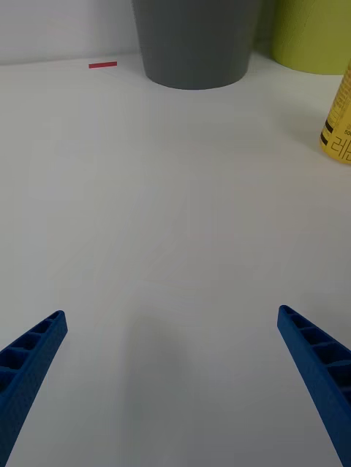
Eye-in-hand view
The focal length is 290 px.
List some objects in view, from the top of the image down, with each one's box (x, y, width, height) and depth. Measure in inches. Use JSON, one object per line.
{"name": "dark gray bucket", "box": [132, 0, 129, 89], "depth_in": 13.7}
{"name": "lime green bucket", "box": [272, 0, 79, 74], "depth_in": 15.3}

